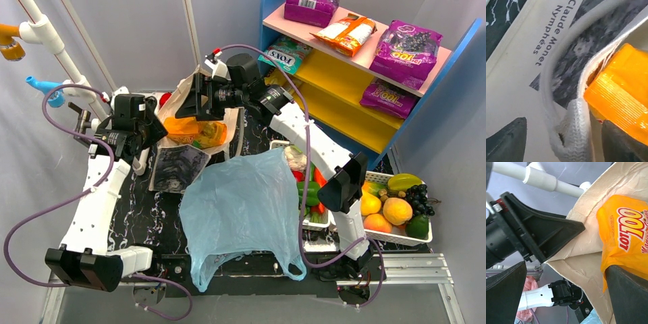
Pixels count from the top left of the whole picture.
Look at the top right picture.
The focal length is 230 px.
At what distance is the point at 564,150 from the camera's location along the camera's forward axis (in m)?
0.136

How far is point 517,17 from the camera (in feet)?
1.243

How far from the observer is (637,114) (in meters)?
0.164

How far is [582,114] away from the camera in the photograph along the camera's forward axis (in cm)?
13.9

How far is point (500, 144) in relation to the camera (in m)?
0.097

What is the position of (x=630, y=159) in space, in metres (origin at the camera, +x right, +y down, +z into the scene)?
(0.024, 0.029, 0.083)

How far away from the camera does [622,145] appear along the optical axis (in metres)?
0.098

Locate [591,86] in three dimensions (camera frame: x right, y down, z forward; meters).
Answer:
(0.018, 0.004, 0.169)

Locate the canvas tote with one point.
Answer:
(521, 52)

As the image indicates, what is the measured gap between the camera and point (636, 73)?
0.168 meters

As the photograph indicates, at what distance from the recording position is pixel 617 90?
168 mm

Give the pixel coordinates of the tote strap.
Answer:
(574, 137)
